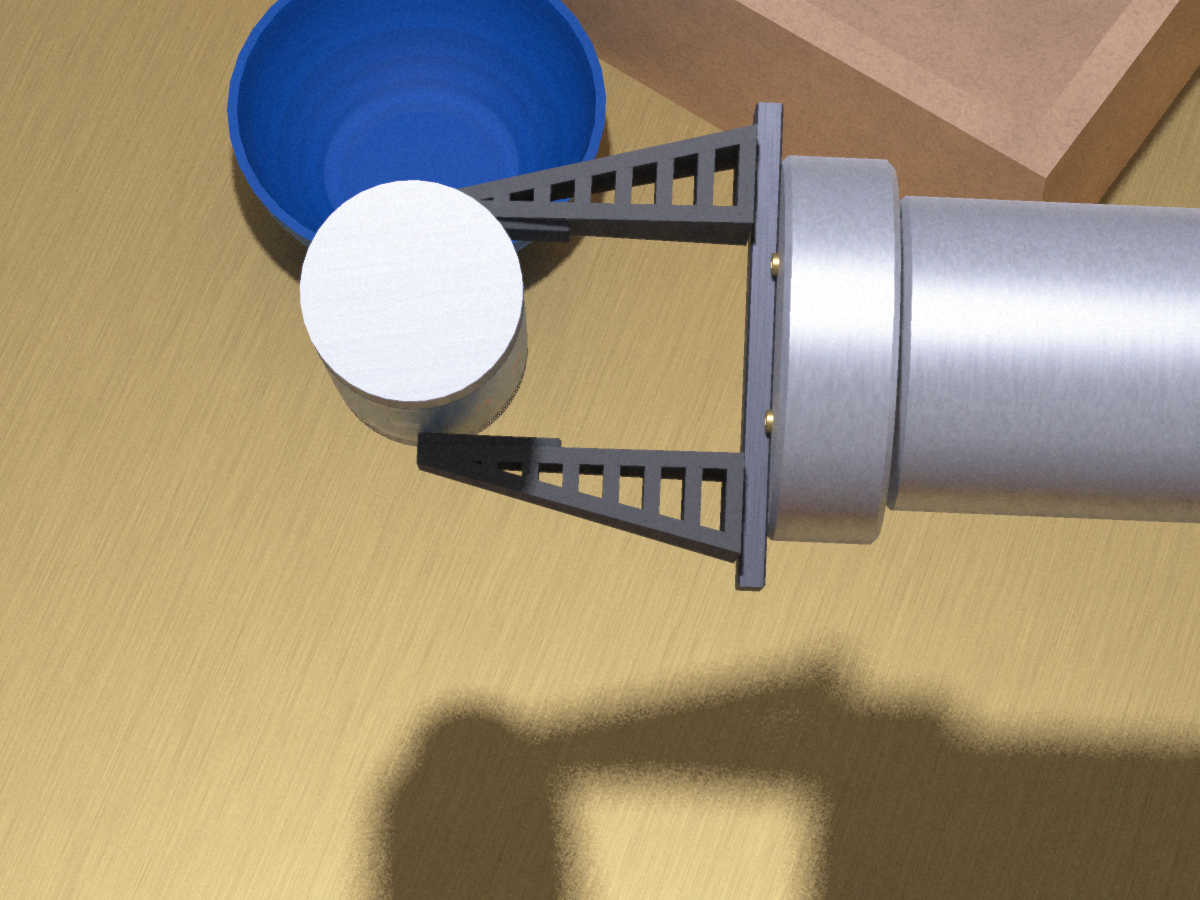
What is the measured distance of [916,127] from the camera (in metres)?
1.177

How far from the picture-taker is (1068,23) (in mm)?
1266

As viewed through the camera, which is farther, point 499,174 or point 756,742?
point 499,174

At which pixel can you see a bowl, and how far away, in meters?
(408,99), 1.251 meters

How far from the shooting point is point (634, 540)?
1.184 meters

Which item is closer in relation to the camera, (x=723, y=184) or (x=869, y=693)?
(x=869, y=693)

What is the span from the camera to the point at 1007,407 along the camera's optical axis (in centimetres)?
83.2

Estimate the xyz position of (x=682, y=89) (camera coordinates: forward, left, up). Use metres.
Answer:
(1.246, -0.026, 0.113)

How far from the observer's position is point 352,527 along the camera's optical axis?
1.186 metres

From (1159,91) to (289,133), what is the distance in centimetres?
27.0

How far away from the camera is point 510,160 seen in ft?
4.069

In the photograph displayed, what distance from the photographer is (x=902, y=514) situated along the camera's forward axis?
1.189m

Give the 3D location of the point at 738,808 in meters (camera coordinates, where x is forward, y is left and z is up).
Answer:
(1.145, -0.040, -0.103)

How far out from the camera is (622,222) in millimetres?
857

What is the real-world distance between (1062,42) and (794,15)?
0.396 feet

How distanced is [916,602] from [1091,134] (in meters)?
0.148

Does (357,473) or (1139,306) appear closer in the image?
(1139,306)
